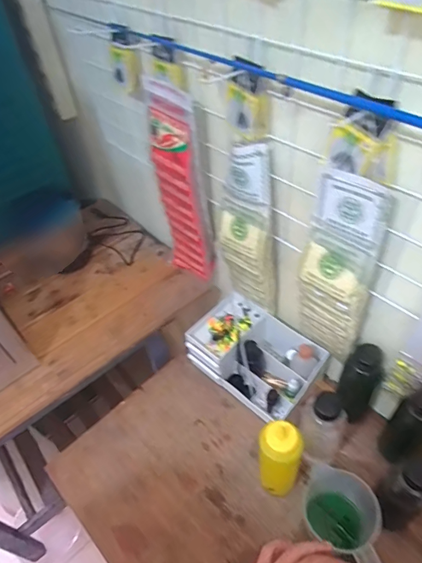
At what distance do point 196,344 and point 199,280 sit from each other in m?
0.159

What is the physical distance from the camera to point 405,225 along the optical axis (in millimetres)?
491

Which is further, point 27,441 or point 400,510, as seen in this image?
point 27,441

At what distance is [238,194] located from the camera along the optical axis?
62.5 cm

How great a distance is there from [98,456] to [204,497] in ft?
0.680

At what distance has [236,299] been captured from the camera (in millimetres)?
836

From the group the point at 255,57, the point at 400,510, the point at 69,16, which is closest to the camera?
the point at 255,57

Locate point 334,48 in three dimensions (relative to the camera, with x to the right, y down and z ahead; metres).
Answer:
(0.127, -0.241, 0.428)

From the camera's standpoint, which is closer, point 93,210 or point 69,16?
point 69,16

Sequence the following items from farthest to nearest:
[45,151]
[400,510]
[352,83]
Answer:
[45,151] → [400,510] → [352,83]

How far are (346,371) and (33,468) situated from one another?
0.827 metres

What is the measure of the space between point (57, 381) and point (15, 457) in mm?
438

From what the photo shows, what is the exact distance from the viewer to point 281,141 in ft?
1.794

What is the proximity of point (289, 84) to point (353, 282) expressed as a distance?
0.841ft

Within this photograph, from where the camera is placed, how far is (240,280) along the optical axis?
75.8 centimetres

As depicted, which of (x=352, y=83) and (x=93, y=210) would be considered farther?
(x=93, y=210)

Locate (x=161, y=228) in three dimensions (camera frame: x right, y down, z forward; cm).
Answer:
(-13.3, -14.2, 111.7)

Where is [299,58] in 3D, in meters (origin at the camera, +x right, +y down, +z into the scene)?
(0.098, -0.248, 0.462)

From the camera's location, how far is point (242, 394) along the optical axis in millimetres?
783

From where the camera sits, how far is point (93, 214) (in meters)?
1.054

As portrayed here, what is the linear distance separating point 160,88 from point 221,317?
16.79 inches

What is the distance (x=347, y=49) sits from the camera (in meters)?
0.419

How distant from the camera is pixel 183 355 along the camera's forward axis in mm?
846
